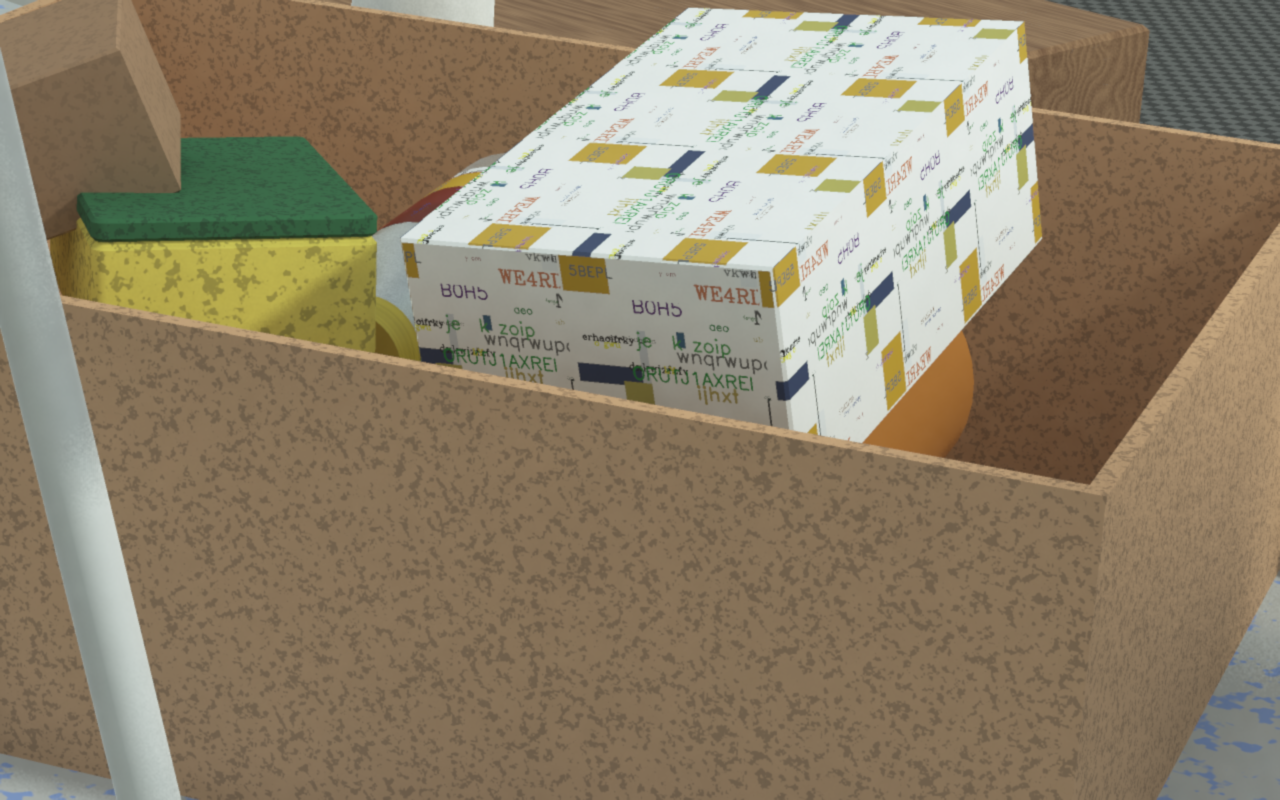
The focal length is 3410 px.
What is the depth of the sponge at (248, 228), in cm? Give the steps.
Real size ≈ 7.9 cm
Opposite edges: (77, 197), (376, 252)
Size in pixels = √((376 - 77)² + (252 - 197)²) = 304 px
Distance from the camera = focal length · real size / size in pixels = 3410 · 7.9 / 304 = 88.6 cm
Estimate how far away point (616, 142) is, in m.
0.850
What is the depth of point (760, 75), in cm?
88.0
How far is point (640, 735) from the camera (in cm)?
77.4
